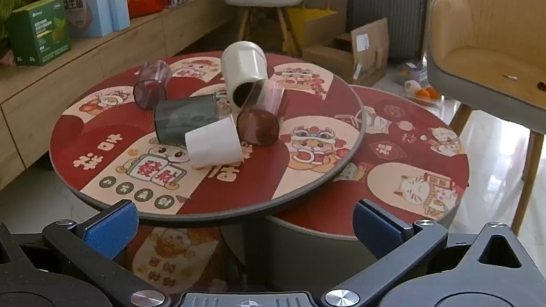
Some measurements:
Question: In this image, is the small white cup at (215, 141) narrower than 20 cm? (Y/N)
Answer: Y

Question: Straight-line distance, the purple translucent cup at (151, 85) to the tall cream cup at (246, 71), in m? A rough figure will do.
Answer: roughly 0.17 m

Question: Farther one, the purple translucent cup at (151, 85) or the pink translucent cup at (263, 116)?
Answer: That's the purple translucent cup.

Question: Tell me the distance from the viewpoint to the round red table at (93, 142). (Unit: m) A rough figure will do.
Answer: 0.49 m, roughly.

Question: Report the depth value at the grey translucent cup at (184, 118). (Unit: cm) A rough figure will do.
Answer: Its depth is about 45 cm.

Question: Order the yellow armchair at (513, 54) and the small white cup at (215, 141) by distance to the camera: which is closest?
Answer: The closer one is the small white cup.

